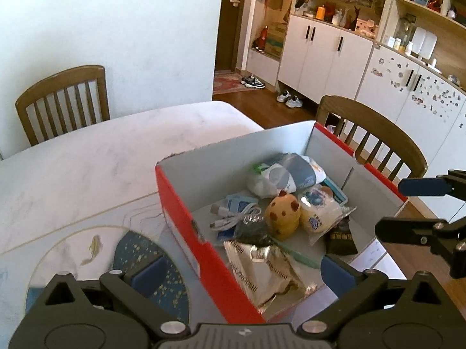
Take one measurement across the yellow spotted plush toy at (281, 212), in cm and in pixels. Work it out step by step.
Actual span ≈ 5.2 cm
Opposite edges: (270, 201), (297, 228)
Span in pixels = √((297 − 270)² + (228 − 201)²) = 38 px
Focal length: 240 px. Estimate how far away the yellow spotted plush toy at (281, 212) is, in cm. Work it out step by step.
Depth = focal length × actual span ÷ span in pixels = 240 × 5.2 ÷ 38 = 32.8 cm
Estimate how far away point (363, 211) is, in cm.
36.4
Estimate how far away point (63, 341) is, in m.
0.04
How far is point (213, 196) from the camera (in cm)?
36.5
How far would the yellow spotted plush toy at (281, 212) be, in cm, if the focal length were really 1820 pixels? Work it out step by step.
Depth = focal length × actual span ÷ span in pixels = 1820 × 5.2 ÷ 38 = 249.1 cm
